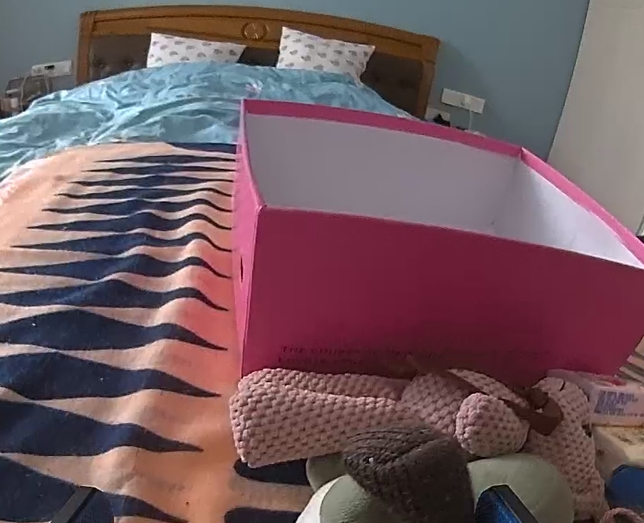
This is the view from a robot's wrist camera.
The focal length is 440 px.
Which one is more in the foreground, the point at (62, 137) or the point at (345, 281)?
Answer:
the point at (345, 281)
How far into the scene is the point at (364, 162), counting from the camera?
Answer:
41.4 cm
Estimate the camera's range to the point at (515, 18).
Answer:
196.6 cm
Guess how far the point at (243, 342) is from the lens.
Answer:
21.0 cm
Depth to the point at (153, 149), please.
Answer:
55.3 cm
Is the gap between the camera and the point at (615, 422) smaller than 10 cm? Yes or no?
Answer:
no
